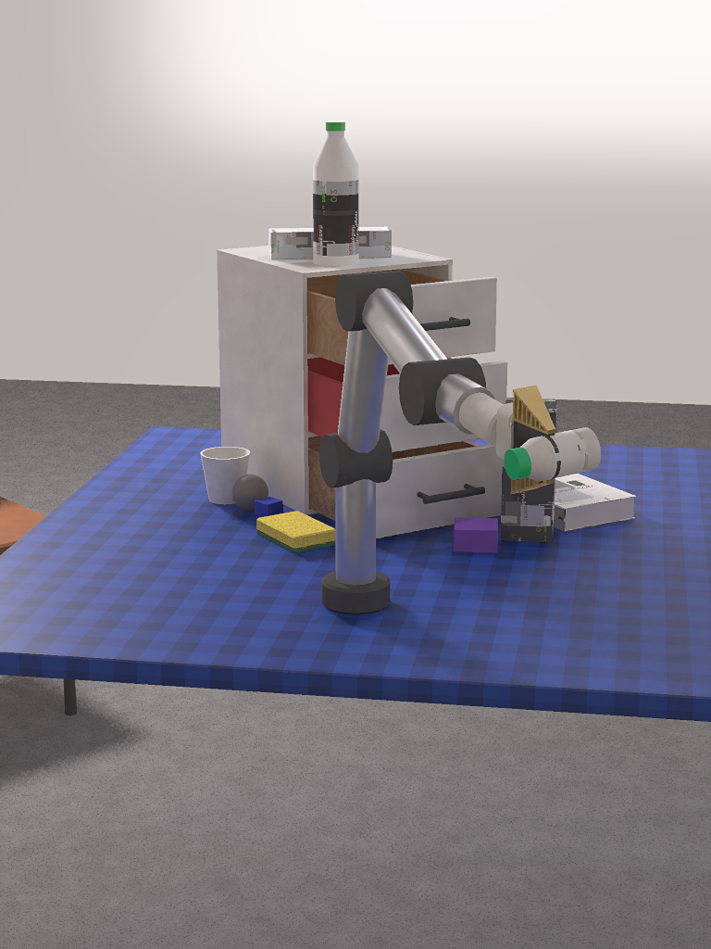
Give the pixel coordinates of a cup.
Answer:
[223,471]

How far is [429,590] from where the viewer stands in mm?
2226

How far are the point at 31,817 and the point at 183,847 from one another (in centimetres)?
35.3

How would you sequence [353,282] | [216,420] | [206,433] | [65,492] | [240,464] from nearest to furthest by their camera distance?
1. [353,282]
2. [240,464]
3. [206,433]
4. [65,492]
5. [216,420]

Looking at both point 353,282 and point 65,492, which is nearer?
point 353,282

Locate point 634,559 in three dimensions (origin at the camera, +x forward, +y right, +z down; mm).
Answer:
(2351, 392, 119)

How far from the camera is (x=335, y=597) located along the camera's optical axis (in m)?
2.137

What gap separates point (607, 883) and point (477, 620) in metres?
1.281

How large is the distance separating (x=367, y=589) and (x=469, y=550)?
292mm

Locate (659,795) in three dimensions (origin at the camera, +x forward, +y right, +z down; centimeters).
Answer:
(356.0, 64.7, 68.2)

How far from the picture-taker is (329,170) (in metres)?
2.488

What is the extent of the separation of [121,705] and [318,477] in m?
1.667

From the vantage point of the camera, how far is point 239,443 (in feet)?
8.922

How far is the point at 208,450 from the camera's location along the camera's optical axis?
2640 millimetres

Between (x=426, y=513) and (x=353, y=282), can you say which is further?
(x=426, y=513)

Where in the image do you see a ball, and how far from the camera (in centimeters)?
[249, 491], 254.6 centimeters

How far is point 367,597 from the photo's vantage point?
2131 mm

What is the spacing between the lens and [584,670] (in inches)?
77.11

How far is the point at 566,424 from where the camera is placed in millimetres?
6705
